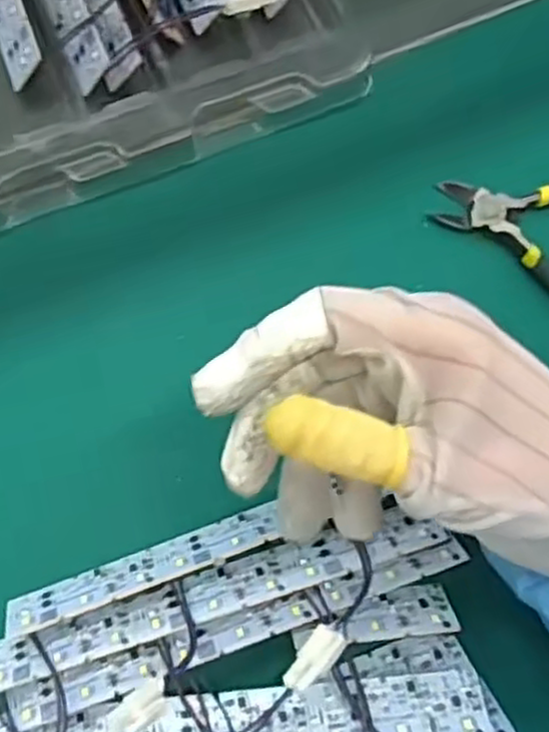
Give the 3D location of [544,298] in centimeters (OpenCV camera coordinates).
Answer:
(12.2, -3.2, 36.0)

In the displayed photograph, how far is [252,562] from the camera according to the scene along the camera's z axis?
12.22 inches

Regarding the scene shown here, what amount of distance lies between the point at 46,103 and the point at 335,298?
208mm

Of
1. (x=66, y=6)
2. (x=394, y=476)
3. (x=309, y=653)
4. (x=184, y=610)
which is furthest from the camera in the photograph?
(x=66, y=6)

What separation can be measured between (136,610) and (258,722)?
0.204 ft

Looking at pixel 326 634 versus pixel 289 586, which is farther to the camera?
pixel 289 586

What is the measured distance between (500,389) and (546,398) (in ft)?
0.052

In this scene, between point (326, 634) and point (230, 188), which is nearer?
point (326, 634)

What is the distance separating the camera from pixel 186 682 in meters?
0.294

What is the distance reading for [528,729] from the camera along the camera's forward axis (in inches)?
12.61

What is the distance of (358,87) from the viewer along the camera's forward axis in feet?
1.177

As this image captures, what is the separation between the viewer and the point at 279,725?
0.943 ft

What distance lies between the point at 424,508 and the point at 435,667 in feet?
0.400

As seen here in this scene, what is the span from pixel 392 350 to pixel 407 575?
0.120 meters

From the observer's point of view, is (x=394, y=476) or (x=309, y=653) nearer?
(x=394, y=476)

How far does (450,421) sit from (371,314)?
39mm

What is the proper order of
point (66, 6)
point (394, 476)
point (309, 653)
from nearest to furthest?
point (394, 476) → point (309, 653) → point (66, 6)

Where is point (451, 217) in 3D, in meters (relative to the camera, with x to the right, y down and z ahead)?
(0.081, -0.070, 0.358)

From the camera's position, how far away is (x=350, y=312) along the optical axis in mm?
229

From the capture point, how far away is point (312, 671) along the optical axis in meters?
0.262

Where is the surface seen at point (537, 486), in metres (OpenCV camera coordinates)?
(0.073, 0.034, 0.223)

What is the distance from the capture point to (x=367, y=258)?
36.6 cm

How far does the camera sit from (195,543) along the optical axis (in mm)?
304
